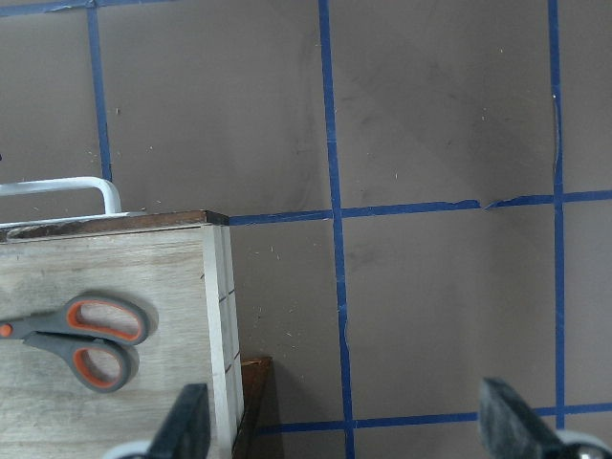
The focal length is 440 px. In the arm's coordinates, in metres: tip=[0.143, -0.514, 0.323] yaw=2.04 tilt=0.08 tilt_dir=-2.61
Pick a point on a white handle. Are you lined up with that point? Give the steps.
White handle: at (75, 182)
Going straight down, the gripper lands at: (323, 275)
Gap right in the picture ≈ -0.189 m
Gap up in the picture ≈ 0.095 m
Picture right, in the arm's axes = (cos(yaw), sin(yaw)) = (cos(2.04), sin(2.04)) = (-0.452, 0.892)
Picture up, in the arm's axes = (-sin(yaw), cos(yaw)) = (-0.892, -0.452)
Move = gap right × picture right + gap up × picture up = -0.189 × (-0.452, 0.892) + 0.095 × (-0.892, -0.452) = (0.001, -0.212) m
Goal = tip + move = (0.143, -0.514) + (0.001, -0.212) = (0.144, -0.726) m
Length of the move = √(0.001² + (-0.212)²) = 0.212 m
Lined up (within 0.02 m)? 0.212 ≥ 0.02, so no
